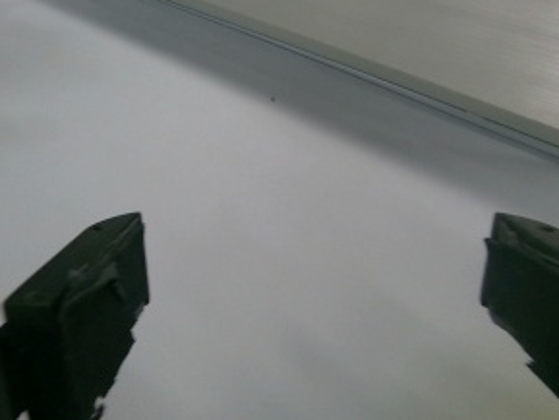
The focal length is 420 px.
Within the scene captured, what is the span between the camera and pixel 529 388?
15.1 centimetres

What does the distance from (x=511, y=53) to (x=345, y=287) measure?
0.518 ft

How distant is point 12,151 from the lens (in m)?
0.244

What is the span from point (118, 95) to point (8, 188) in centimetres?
8.3

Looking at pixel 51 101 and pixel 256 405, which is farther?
pixel 51 101

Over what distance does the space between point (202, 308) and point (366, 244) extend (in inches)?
3.04

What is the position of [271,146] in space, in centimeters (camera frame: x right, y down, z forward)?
(-0.4, -3.4, 22.5)

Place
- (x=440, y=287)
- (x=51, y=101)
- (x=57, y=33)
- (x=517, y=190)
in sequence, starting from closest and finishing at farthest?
(x=440, y=287) < (x=517, y=190) < (x=51, y=101) < (x=57, y=33)

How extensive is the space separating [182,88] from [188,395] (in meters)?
0.177

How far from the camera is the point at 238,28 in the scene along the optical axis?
0.908 ft

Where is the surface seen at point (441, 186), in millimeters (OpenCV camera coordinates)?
(78, -11, 201)

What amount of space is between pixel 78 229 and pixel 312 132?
13.0 centimetres

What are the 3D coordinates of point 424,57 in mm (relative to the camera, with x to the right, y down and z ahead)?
(79, -83, 228)

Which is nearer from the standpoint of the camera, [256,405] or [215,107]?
[256,405]

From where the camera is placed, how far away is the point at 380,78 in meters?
0.235

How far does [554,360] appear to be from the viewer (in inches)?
3.00

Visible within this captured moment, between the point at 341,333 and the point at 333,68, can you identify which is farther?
the point at 333,68

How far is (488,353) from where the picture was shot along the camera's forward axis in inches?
6.25

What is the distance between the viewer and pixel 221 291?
0.602ft

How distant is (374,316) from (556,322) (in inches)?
3.88

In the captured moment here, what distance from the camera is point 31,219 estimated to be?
0.706ft

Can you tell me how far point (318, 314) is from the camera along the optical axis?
0.569 feet

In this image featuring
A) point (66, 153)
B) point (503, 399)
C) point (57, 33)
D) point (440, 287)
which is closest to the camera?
point (503, 399)
